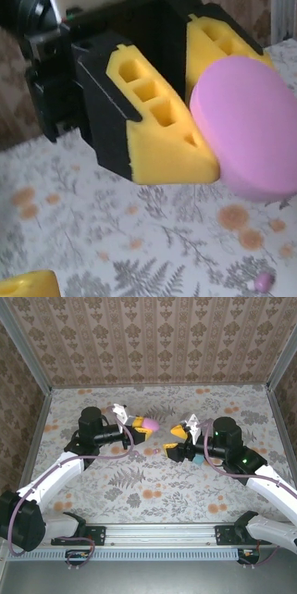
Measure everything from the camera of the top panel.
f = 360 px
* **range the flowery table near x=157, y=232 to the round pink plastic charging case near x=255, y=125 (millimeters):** 367
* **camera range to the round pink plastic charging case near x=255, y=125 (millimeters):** 129
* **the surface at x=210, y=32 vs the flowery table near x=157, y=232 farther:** flowery table near x=157, y=232
